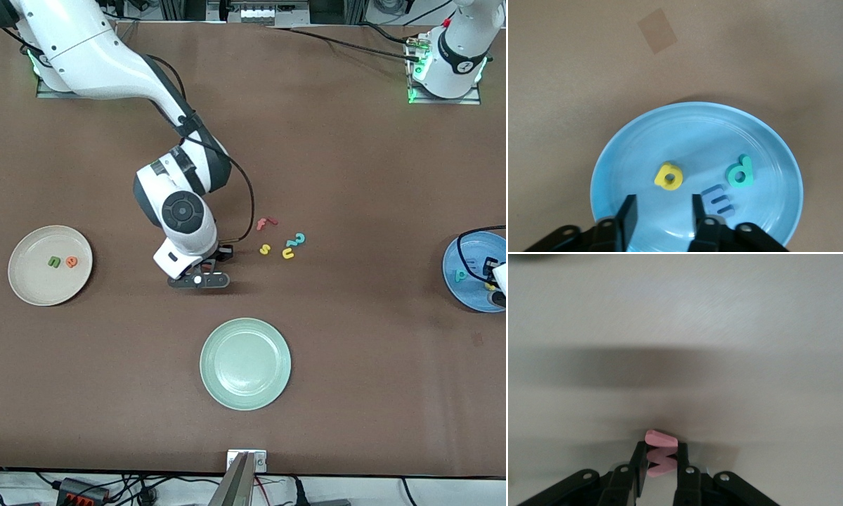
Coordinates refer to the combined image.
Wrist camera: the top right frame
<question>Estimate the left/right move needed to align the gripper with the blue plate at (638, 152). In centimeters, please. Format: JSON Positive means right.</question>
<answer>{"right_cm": -2.7}</answer>
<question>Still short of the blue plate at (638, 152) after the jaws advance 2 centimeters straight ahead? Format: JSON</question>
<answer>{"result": true}</answer>
